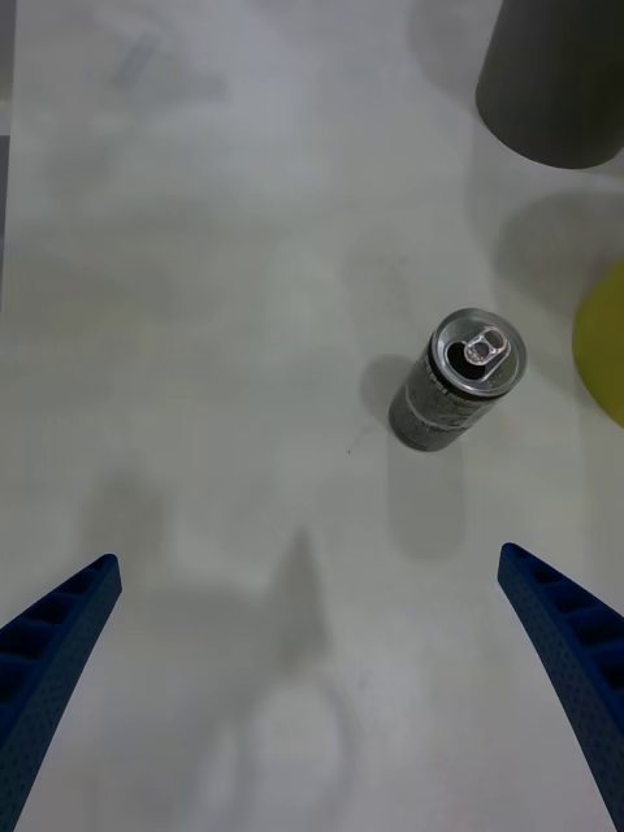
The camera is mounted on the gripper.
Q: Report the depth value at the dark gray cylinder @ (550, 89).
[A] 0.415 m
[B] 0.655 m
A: A
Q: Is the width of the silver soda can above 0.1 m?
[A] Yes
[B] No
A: B
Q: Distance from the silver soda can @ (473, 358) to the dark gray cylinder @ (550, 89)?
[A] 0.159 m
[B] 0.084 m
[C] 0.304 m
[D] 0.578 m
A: C
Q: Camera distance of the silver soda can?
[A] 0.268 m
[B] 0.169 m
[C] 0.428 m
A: A
